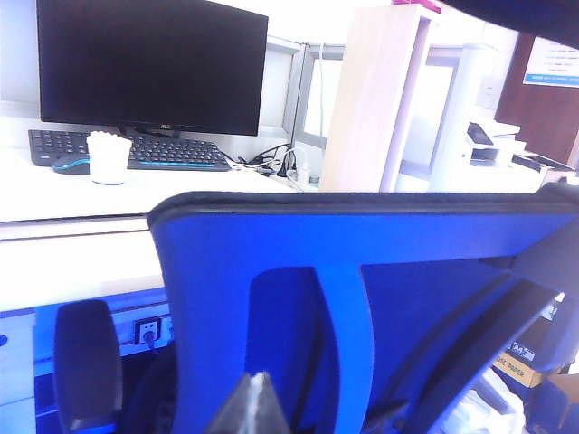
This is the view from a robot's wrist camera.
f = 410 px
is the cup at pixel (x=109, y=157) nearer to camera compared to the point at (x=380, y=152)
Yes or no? Yes
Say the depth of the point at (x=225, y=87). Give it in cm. About 119.6 cm
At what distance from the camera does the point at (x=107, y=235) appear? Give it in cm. About 74.8 cm
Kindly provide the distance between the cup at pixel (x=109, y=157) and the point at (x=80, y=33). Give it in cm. About 37.0 cm
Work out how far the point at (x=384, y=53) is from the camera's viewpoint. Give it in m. About 0.953 m
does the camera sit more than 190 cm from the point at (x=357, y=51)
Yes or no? No
